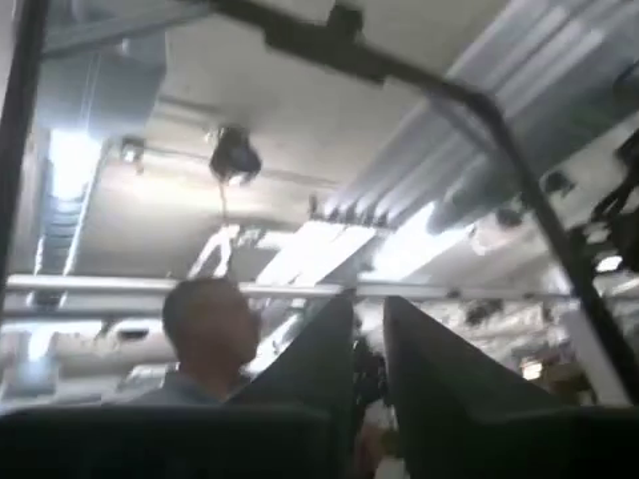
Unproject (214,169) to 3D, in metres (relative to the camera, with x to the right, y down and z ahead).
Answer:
(-0.642, -0.431, 2.683)

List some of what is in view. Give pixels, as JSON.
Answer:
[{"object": "person", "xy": [209, 338]}]

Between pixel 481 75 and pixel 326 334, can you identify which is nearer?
pixel 326 334

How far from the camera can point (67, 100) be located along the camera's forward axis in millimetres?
1857

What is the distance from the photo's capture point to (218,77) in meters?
2.19

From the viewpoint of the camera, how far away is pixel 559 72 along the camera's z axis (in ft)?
6.91

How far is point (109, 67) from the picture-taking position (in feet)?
5.82

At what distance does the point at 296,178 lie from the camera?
305.8 cm

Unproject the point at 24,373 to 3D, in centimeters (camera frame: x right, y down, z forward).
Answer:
(-258.6, 117.7, 383.5)

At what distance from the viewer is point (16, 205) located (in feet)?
1.16

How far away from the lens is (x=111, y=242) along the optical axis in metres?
3.23

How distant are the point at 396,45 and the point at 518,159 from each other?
61.09 inches

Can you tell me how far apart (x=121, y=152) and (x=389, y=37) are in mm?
1585

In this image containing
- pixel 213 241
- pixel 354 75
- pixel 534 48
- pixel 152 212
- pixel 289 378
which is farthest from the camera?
pixel 213 241

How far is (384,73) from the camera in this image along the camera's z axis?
0.81 m

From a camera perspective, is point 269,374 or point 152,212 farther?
point 152,212

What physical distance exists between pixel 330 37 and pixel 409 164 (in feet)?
6.59

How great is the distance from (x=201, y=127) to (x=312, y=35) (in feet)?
6.08
